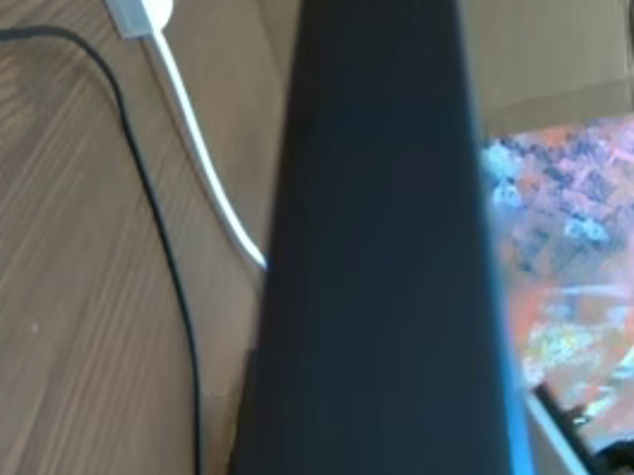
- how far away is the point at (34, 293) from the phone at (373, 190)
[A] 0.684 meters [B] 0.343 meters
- B
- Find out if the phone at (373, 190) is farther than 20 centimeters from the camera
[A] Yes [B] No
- B
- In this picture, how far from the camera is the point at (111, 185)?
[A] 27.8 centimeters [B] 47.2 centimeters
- B
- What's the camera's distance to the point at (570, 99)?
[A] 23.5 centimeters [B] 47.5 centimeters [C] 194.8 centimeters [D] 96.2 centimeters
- D
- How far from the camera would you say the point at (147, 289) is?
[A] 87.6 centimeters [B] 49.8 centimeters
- B
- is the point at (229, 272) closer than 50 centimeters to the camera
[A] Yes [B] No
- B
